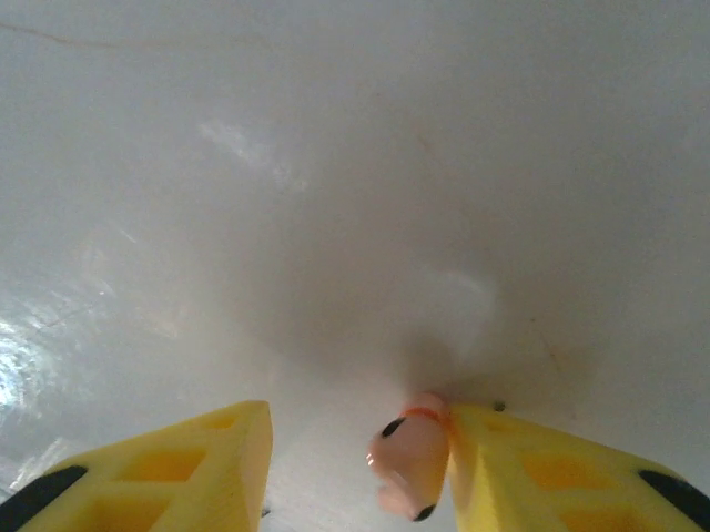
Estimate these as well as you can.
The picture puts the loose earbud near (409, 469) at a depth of 8 cm.
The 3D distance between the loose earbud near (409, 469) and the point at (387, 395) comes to 2 cm.
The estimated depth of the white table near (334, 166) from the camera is 7 cm.
